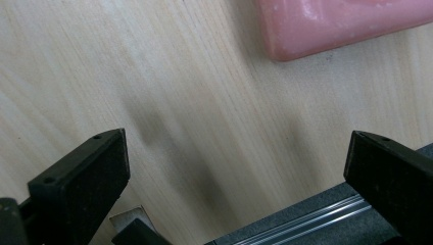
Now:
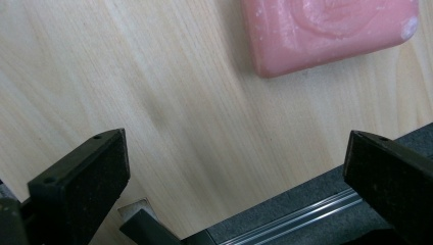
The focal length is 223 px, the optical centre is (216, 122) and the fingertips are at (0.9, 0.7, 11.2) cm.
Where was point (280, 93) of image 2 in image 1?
[298, 82]
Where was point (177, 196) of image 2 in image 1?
[176, 205]
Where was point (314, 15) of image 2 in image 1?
out of view
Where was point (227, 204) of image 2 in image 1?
[235, 214]
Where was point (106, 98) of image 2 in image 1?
[93, 90]
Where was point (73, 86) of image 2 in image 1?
[53, 76]
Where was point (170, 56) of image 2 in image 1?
[164, 39]
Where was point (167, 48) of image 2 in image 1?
[162, 29]
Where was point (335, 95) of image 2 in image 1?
[367, 84]
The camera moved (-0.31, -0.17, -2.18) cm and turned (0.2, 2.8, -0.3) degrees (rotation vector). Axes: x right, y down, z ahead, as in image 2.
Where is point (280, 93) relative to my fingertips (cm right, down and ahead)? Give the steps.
Same point in image 1: (298, 82)
Lens distortion: small
With the camera's turn undone = (298, 82) rotated by (-0.2, -2.8, 0.3) degrees = (286, 84)
Parallax in y = 84 - 93 = -9 px, too small to triangulate
Estimated depth ≈ 13.5 cm
Right of the camera = (x - centre x) · depth / focal length = (280 - 216) · 13.5 / 223 = 3.9 cm
Down from the camera = (y - centre y) · depth / focal length = (93 - 122) · 13.5 / 223 = -1.8 cm
Offset = (right, down, depth) - fingertips = (3.9, -1.8, 13.5) - (0.9, 0.7, 11.2) = (3.0, -2.5, 2.3) cm
Between the fingers? no
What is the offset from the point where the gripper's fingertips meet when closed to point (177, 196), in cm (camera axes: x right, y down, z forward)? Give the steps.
Same point in image 1: (176, 205)
Lens distortion: small
With the camera's turn undone = (176, 205) rotated by (-0.2, -2.8, 0.3) degrees = (164, 206)
Parallax in x = 164 - 177 = -13 px
Pixels from centre = 164 - 216 = -52 px
Depth = (focal length · move right - pixels from centre · move ahead) / parallax = (223 · (-0.31) - (-52) · (-2.18)) / (-13) = (-69.13 - 113.36) / (-13) = -182.49 / (-13) = 14.0 cm
Right of the camera = (x - centre x) · depth / focal length = (177 - 216) · 14.0 / 223 = -2.4 cm
Down from the camera = (y - centre y) · depth / focal length = (196 - 122) · 14.0 / 223 = 4.6 cm
Offset = (right, down, depth) - fingertips = (-2.4, 4.6, 14.0) - (0.9, 0.7, 11.2) = (-3.3, 3.9, 2.8) cm
Between the fingers? no
